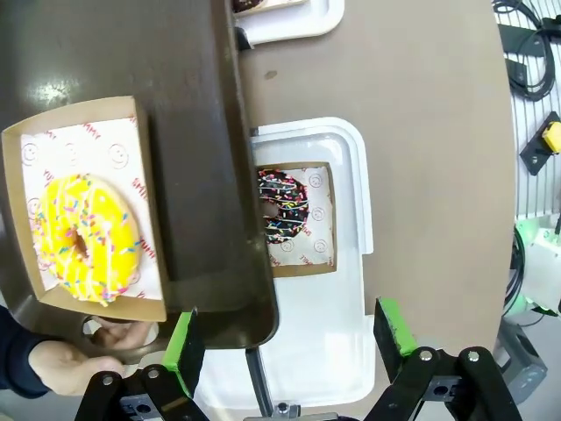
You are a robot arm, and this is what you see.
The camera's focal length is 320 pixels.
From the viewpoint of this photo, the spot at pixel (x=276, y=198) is 14.9 inches away.
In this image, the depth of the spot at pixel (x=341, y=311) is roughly 17.7 inches.
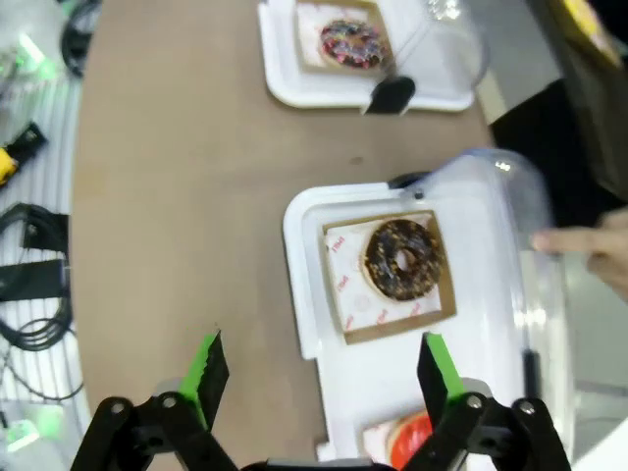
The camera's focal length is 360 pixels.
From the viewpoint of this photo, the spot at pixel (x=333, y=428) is 14.2 inches away.
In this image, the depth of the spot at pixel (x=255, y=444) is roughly 13.8 inches.
